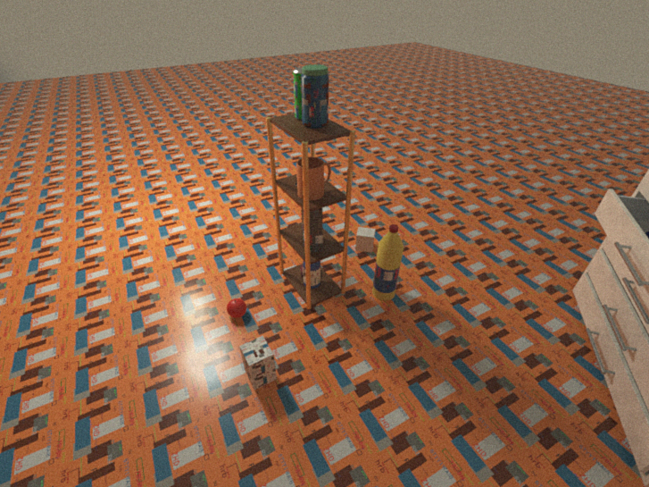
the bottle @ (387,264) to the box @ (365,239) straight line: 0.32 metres.
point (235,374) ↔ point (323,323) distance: 0.35 metres.
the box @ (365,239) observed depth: 1.54 metres.
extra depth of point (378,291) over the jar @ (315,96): 0.38 metres.
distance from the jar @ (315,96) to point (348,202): 0.33 metres.
